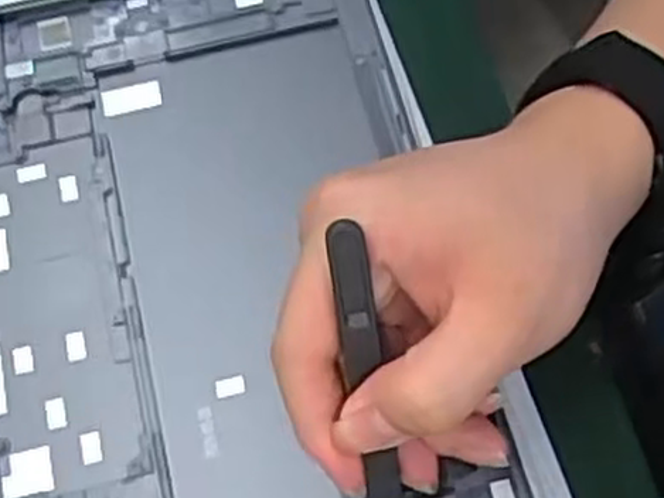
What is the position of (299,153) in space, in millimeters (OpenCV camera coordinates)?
(-11, -34, 356)

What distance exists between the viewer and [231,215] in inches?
13.67

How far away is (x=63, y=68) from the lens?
1.236 ft

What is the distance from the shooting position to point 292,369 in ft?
0.852

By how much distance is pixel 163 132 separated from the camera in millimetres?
364

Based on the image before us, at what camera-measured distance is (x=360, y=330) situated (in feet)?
0.834

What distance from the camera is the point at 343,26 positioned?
1.239 ft

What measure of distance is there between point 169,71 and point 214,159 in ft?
0.137

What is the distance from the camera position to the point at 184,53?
14.91 inches

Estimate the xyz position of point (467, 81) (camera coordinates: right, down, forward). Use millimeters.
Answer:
(180, -219, 1287)

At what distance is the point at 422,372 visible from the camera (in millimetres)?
244

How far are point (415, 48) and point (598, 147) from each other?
1038 millimetres

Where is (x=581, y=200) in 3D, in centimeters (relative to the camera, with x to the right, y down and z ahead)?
(6.9, -1.3, 26.8)

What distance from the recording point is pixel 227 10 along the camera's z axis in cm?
38.6
